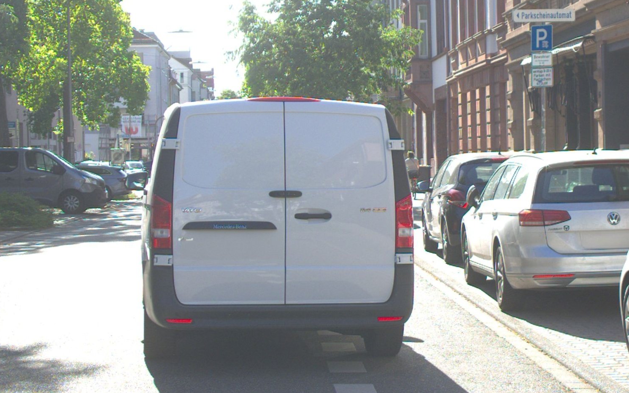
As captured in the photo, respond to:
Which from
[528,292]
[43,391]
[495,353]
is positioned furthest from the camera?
[528,292]

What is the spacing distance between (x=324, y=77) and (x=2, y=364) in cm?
3423

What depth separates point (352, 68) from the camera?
4356 centimetres

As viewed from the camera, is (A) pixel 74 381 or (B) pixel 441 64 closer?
(A) pixel 74 381

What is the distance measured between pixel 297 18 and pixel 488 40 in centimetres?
591

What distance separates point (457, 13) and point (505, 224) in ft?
130

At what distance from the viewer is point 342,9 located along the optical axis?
4455cm

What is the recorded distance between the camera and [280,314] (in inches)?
373

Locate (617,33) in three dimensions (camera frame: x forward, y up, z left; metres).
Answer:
(27.89, 3.13, -5.87)

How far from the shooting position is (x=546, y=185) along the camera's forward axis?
12966mm

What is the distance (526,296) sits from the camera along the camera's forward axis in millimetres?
13337

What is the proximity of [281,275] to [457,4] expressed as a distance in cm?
4274

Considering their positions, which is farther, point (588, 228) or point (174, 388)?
point (588, 228)

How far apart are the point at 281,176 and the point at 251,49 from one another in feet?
118

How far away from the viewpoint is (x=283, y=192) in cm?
951

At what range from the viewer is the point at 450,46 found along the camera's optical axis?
54838 millimetres

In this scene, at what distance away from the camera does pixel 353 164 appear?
960 centimetres

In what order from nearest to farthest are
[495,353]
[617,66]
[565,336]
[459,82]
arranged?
1. [495,353]
2. [565,336]
3. [617,66]
4. [459,82]

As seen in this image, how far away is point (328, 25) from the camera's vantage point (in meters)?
43.6

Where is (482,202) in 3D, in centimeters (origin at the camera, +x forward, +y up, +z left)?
(1556, -6, -181)

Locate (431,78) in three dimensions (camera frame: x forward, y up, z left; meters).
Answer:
(56.27, 4.57, -4.56)

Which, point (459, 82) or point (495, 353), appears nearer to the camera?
point (495, 353)

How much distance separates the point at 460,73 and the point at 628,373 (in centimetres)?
4199
